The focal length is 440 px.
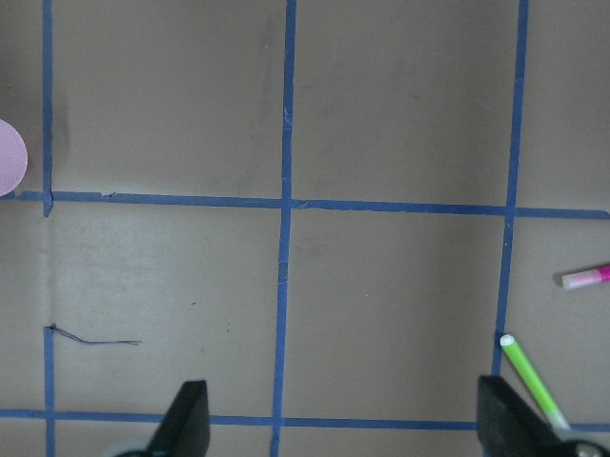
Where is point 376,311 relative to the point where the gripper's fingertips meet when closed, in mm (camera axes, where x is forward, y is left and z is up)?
(320, -63, -33)

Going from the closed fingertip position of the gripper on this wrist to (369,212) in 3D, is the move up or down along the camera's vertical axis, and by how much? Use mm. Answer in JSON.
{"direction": "up", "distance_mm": 74}

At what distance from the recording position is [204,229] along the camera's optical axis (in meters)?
0.466

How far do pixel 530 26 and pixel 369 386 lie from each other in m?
0.417

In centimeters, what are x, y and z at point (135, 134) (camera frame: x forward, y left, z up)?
(45.5, 17.6, 9.6)

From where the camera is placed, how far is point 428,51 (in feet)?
1.493

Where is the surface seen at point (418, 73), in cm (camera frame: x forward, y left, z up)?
(45.7, -11.5, 16.0)

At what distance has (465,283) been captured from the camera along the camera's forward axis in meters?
0.479

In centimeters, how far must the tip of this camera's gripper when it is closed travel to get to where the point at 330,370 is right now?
33.9

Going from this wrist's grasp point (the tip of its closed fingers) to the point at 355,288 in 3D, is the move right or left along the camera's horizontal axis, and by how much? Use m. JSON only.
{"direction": "right", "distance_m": 0.041}

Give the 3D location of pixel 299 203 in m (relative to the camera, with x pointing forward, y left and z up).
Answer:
(0.466, 0.008, 0.027)

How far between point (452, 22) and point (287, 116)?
0.194 m

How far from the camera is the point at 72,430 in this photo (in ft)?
1.586

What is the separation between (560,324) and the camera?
0.487m

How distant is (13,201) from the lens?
1.501 feet

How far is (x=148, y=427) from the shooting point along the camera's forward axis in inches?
19.10

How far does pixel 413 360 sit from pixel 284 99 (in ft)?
1.024

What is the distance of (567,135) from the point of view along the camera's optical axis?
0.467 m

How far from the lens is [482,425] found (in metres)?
0.141

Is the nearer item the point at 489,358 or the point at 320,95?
the point at 320,95

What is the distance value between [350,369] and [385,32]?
14.09 inches

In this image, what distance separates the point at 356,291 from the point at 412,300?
0.200 feet

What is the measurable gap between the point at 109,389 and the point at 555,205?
52.1cm

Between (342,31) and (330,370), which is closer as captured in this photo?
(342,31)
